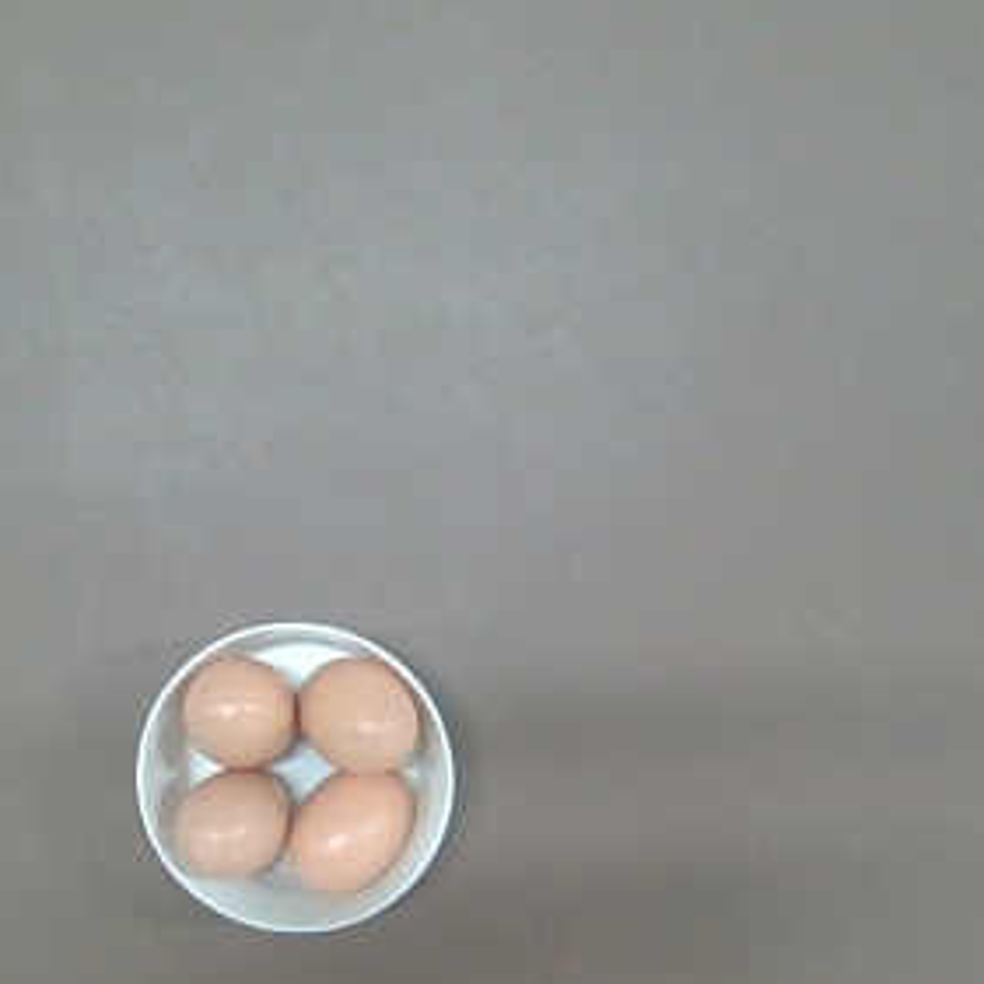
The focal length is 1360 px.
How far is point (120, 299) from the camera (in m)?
0.526
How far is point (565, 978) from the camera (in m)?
0.566
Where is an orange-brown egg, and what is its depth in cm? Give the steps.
Position in the image: (232, 817)
Edge pixels: (173, 824), (285, 824)
Size in pixels = 285 - 173 = 112 px
Actual size ~ 4.2 cm
Depth = focal length * actual size / size in pixels = 1360 * 4.2 / 112 = 51.0 cm
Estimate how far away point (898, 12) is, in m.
0.505
